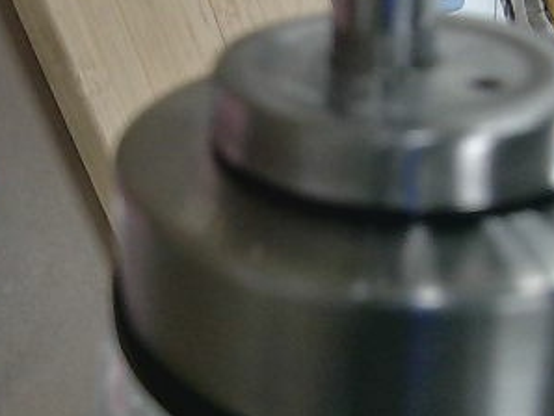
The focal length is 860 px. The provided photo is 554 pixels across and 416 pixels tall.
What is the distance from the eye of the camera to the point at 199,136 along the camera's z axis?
0.652 ft

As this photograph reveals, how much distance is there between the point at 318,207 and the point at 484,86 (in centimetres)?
4.6

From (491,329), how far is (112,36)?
0.252 meters

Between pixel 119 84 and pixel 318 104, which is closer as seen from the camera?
pixel 318 104

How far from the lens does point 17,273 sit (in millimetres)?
332

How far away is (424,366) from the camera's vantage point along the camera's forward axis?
164mm

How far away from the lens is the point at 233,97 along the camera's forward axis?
0.184 metres

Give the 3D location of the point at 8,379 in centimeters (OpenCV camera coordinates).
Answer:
(-10.0, 6.4, 32.3)

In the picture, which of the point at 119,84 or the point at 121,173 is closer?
the point at 121,173

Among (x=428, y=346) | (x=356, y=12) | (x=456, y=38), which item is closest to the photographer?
(x=428, y=346)

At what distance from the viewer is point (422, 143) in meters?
0.167

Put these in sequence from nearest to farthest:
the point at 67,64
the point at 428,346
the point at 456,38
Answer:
1. the point at 428,346
2. the point at 456,38
3. the point at 67,64

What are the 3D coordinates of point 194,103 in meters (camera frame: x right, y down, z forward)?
(-0.021, -0.026, 0.215)

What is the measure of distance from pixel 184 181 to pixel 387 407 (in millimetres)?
64

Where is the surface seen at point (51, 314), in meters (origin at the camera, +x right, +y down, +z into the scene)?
(-0.090, 0.043, 0.344)

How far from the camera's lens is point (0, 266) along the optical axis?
326 mm

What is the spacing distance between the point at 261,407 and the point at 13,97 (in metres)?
0.214

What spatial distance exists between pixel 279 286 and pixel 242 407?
0.029m

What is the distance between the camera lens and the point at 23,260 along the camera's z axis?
1.098 ft

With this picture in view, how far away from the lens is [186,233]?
0.573 ft

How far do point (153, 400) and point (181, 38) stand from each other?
0.807ft

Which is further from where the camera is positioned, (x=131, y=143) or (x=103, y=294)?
(x=103, y=294)

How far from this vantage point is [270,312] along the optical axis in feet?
0.538
